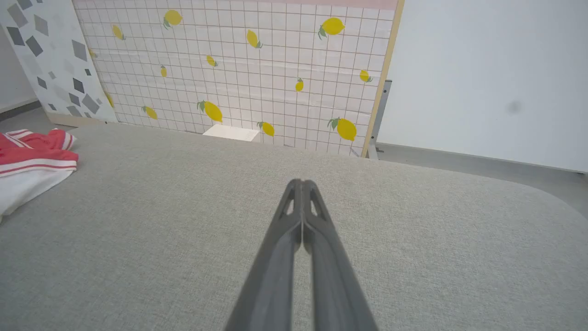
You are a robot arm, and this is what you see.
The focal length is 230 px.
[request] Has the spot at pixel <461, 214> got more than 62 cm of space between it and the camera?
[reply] No
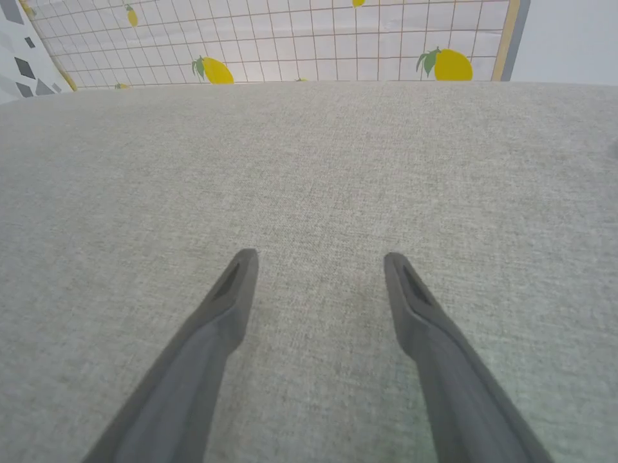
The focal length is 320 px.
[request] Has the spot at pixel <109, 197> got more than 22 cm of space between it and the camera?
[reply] No
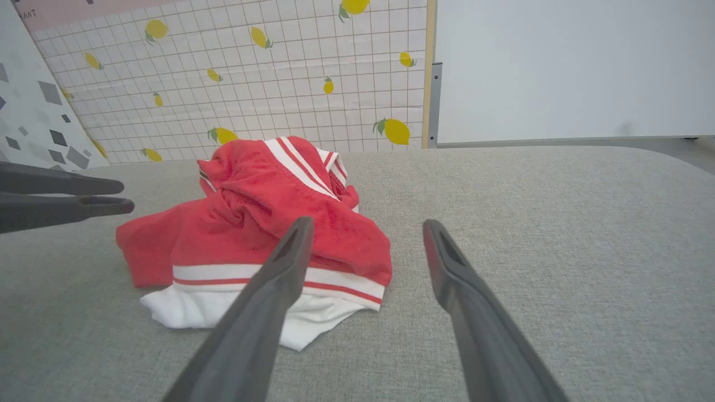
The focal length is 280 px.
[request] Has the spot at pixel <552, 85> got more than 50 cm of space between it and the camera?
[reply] Yes
